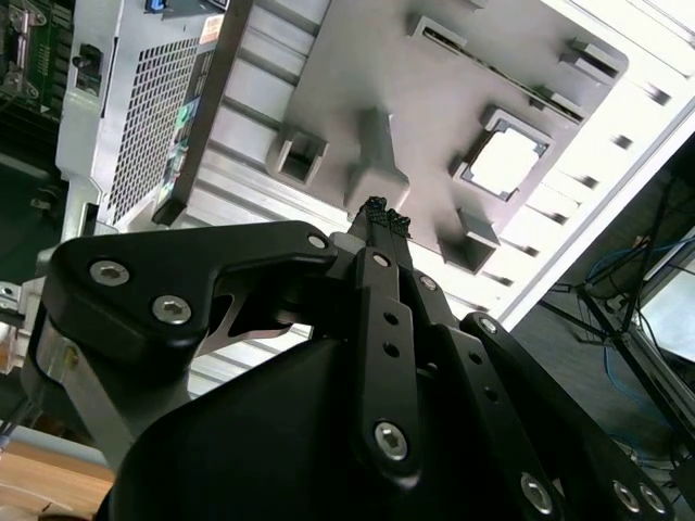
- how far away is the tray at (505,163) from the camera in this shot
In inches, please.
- 13.6 inches
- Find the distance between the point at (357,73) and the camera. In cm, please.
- 32.9 centimeters
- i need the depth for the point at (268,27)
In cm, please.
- 31.9 centimeters
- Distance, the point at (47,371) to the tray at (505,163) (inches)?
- 13.3 inches
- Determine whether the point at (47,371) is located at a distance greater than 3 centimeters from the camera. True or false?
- true
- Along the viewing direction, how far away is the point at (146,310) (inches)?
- 2.8 inches
